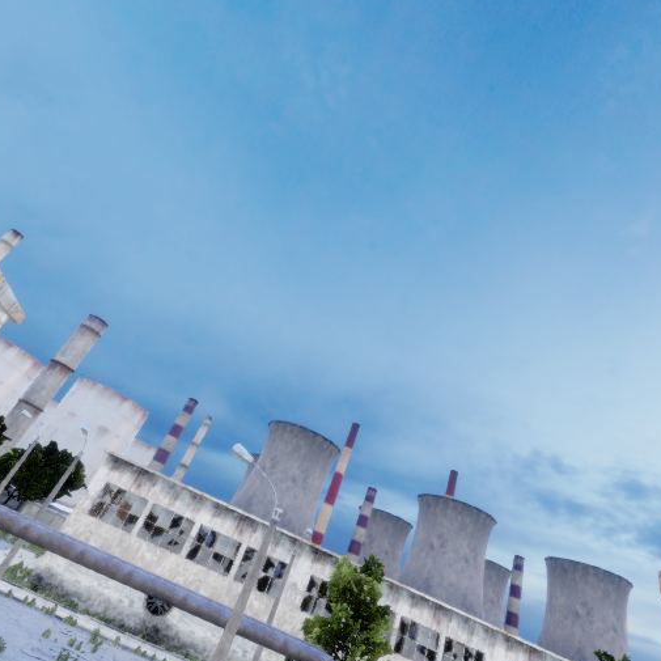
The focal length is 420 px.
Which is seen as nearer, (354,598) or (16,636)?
(354,598)

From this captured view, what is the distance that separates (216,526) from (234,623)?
74.8ft

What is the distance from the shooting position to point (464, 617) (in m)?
36.0

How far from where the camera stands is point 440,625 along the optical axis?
3525 cm

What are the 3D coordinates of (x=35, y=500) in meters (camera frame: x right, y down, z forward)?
(-35.61, 20.51, 49.85)

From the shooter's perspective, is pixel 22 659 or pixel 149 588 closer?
pixel 149 588

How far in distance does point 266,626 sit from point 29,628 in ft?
50.6

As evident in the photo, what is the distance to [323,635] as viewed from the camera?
18.2 metres

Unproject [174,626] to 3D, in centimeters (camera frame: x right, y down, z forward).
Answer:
(-1135, 2141, 3033)

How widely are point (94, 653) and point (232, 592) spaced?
1095cm

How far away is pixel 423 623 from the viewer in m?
34.9

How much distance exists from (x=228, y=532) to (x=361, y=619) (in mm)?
17816

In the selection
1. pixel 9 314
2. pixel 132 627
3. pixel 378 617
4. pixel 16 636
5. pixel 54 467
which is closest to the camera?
pixel 9 314

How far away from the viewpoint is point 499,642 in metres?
36.0

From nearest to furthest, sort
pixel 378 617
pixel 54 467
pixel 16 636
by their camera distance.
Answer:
pixel 378 617, pixel 16 636, pixel 54 467

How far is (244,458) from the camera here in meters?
15.0

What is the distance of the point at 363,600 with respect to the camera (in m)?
18.9

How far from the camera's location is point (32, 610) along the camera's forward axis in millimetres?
25197

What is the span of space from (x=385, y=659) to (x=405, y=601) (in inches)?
166

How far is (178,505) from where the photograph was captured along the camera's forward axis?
3361cm

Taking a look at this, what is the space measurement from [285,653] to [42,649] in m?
14.1

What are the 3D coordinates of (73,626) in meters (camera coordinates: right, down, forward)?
(-15.86, 18.21, 25.63)

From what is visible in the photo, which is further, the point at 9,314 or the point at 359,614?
the point at 359,614
